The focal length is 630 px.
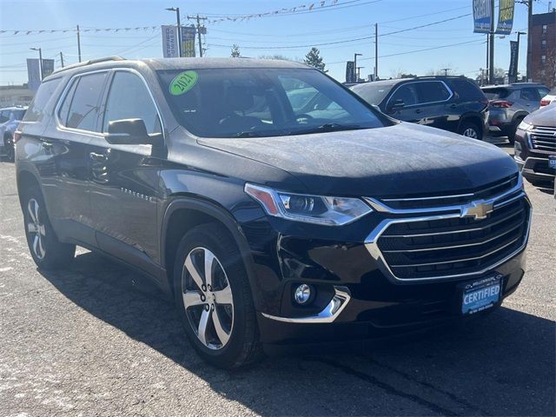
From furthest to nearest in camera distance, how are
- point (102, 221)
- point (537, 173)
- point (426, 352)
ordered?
point (537, 173), point (102, 221), point (426, 352)

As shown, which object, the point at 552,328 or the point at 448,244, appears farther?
the point at 552,328

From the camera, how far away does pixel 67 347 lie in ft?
14.0

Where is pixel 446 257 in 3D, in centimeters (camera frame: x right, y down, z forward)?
(87, 26, 327)

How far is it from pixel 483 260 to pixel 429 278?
0.41m

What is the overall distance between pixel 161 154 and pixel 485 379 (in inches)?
93.5

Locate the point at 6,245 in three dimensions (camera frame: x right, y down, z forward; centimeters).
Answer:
(-326, 44, 753)

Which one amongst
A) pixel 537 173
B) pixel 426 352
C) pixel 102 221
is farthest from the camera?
pixel 537 173

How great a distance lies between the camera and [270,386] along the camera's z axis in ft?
11.6

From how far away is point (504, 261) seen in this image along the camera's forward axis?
11.7 ft

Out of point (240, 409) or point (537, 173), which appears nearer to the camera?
point (240, 409)

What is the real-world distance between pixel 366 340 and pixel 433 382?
21.4 inches

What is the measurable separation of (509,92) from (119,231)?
575 inches

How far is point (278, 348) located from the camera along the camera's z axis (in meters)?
3.32

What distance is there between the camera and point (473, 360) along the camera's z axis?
372 centimetres

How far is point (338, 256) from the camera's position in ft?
10.2

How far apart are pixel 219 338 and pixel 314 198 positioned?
3.52ft

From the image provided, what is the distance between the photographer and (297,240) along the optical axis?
312 cm

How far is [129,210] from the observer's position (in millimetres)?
4395

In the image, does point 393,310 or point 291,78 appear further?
point 291,78

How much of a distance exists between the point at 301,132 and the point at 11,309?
283 centimetres

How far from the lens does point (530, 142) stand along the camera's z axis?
854cm

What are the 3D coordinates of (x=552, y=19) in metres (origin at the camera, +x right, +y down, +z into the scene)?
(29.69, -20.47, 68.00)
